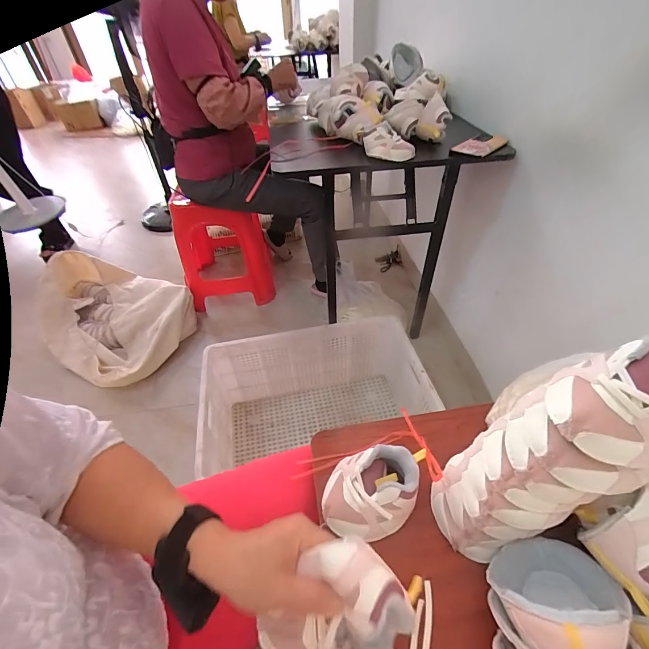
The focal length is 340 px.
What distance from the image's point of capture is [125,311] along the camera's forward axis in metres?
1.464

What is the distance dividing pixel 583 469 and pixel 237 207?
127.5 cm

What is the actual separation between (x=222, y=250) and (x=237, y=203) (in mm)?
673

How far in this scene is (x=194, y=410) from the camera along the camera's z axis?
119.1cm

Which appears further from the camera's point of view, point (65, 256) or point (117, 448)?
point (65, 256)

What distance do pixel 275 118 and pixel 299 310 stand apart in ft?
2.523

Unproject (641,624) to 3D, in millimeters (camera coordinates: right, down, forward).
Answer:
(287, 271, 306)

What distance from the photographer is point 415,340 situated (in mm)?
1510

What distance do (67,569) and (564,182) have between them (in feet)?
4.828

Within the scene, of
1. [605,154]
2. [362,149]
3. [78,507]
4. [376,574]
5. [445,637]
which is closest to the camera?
[376,574]

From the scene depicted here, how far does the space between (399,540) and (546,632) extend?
0.163 metres

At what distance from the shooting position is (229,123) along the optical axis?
1.067 metres

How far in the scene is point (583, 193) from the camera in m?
1.128

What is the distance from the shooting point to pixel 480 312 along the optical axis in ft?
4.732

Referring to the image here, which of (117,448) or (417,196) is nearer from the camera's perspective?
(117,448)

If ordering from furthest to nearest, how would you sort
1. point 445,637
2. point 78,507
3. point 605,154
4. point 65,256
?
point 65,256 → point 605,154 → point 445,637 → point 78,507

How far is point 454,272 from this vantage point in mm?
1450

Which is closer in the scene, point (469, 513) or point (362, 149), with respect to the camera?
point (469, 513)

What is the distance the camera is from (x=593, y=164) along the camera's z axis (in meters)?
1.079

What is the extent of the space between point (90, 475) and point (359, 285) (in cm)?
114.3

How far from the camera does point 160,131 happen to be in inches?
46.88

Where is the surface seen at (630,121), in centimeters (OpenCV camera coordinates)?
(86.2, -57.0, 95.3)

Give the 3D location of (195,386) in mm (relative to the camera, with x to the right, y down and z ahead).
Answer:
(-469, 226, 1229)
